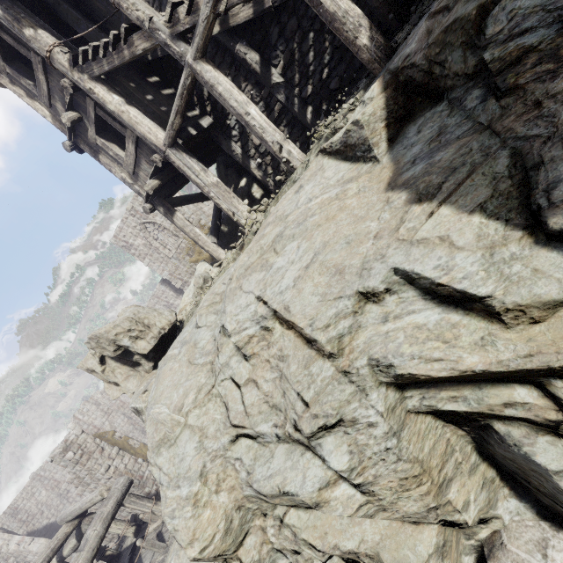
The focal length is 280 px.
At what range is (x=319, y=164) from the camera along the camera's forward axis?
459 centimetres

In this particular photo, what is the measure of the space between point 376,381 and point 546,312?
59.3 inches

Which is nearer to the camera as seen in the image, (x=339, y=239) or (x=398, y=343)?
(x=398, y=343)

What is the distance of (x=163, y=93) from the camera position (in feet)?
26.9

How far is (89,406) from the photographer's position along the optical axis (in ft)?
83.5

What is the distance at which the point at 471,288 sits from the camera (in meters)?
2.27

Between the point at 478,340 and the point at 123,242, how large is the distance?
2443 cm

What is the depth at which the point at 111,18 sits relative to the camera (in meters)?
7.90

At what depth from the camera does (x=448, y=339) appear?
250cm

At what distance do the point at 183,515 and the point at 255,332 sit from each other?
10.1 feet

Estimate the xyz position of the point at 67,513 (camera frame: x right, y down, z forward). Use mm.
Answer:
(-7704, 8337, 10125)

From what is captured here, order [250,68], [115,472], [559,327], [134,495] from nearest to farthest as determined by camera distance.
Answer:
[559,327] → [250,68] → [134,495] → [115,472]

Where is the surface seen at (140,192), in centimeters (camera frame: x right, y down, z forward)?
(-452, -286, 901)

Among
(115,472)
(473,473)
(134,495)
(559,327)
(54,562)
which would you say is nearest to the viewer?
(559,327)

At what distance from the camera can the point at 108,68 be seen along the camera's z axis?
21.5 feet

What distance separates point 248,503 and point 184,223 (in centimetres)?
783

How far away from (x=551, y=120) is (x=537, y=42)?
649 mm

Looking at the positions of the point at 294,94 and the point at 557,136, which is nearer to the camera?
the point at 557,136

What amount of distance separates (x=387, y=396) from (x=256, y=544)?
360cm

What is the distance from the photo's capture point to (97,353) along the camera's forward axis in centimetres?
820

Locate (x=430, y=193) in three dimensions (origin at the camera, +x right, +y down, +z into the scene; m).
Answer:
(1.57, -0.92, 2.96)

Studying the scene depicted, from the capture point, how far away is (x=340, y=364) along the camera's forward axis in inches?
123

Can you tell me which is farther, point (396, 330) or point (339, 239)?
point (339, 239)
